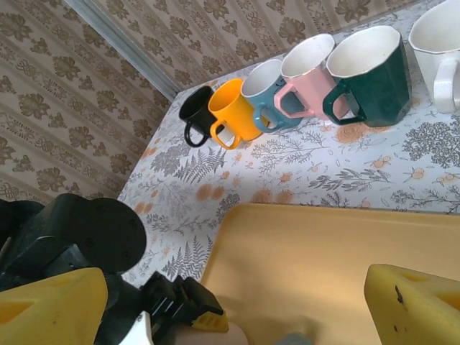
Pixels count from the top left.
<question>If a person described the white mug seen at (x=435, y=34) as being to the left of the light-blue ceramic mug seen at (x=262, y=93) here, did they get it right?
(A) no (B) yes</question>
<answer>(A)</answer>
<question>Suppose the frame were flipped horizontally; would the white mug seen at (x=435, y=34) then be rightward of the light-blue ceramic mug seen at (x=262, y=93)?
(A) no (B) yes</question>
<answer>(A)</answer>
